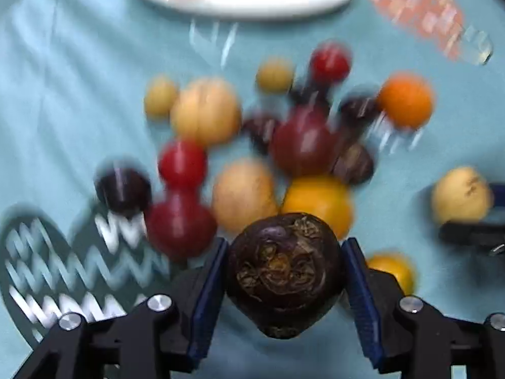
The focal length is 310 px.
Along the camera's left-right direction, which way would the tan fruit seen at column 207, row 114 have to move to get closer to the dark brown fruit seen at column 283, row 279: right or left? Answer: right
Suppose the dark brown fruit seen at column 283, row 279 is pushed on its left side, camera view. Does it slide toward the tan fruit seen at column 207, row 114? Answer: no
